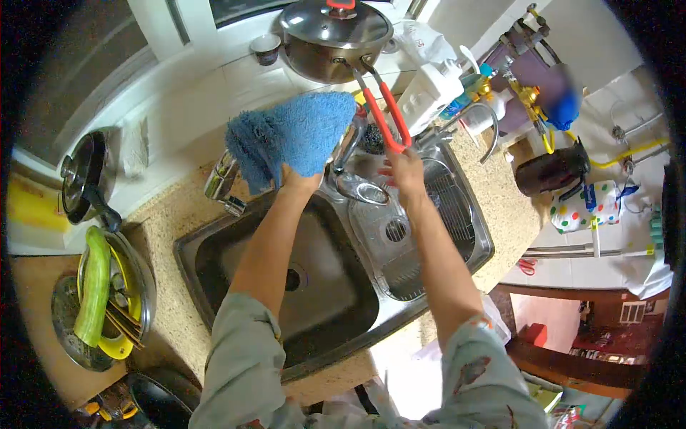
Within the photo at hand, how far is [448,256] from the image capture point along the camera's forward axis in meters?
0.307

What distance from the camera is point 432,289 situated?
0.313 metres

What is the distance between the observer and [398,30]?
374mm

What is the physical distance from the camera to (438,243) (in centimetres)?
31.6

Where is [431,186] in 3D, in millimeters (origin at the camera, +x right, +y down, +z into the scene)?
(258, -85, 606)

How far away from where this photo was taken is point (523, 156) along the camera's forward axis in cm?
57.6

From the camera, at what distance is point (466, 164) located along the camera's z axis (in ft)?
1.798

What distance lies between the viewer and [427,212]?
329mm

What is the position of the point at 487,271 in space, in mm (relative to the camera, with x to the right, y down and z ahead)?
(400, 157, 508)

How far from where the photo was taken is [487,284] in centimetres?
50.8

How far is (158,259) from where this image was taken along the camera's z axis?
14.63 inches

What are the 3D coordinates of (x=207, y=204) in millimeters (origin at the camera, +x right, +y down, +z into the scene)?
(-289, -24, 403)
